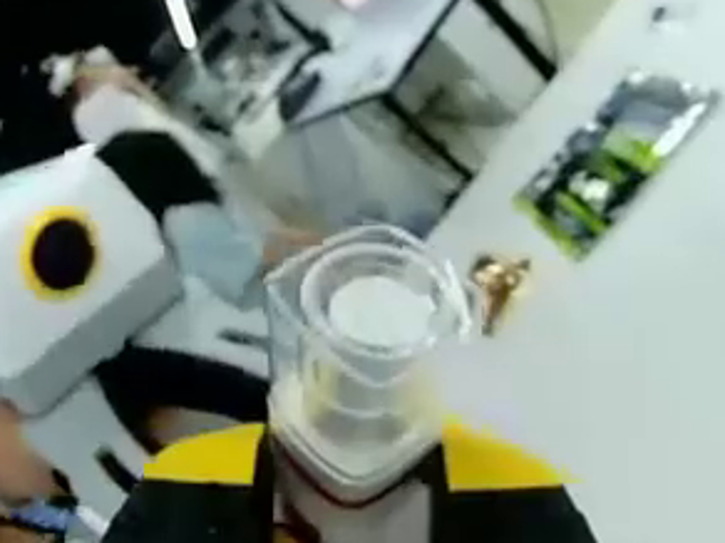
Tell me the distance from the viewpoint to the spot at (450, 164).
1) 0.788m
2) 0.375m
3) 1.658m
4) 0.178m
3
Give me the depth of the spot at (63, 177).
1) 0.090m
2) 0.138m
2
Guess how far the spot at (634, 8) is from the lens.
1) 0.431m
2) 0.207m
1
